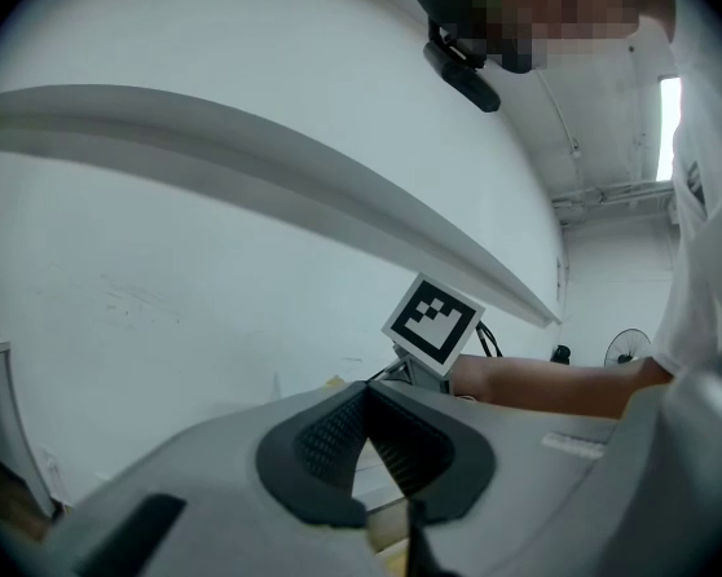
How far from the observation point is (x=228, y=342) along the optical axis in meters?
0.423

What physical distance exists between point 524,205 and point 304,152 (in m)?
1.508

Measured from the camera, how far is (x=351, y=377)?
59.0 cm

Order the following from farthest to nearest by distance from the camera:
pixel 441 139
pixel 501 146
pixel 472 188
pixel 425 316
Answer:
pixel 501 146 > pixel 472 188 > pixel 441 139 > pixel 425 316

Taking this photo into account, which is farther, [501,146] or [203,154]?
[501,146]

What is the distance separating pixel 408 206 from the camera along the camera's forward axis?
1.906 feet

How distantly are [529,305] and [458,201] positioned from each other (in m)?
1.634

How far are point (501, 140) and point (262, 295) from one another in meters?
1.681

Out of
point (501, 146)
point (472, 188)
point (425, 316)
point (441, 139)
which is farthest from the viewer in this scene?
point (501, 146)

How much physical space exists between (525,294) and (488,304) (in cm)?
51.3

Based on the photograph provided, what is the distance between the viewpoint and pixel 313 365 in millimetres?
532

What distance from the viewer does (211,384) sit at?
39.4cm

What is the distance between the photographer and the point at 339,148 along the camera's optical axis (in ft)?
1.333

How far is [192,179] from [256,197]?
7.22 inches

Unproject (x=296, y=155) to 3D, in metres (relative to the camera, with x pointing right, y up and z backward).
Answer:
(-0.164, 0.343, -0.433)

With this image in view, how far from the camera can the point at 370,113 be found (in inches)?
17.80

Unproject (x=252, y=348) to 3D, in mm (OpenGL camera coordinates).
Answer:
(-277, -155, -452)

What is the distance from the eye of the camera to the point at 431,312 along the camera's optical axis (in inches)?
6.02

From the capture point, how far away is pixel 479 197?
0.729 metres

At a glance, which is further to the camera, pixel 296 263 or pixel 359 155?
pixel 296 263

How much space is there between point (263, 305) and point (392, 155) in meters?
0.541

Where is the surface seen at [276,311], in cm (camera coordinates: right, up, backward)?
(-22.2, -5.9, -48.5)

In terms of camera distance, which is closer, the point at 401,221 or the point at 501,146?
the point at 401,221
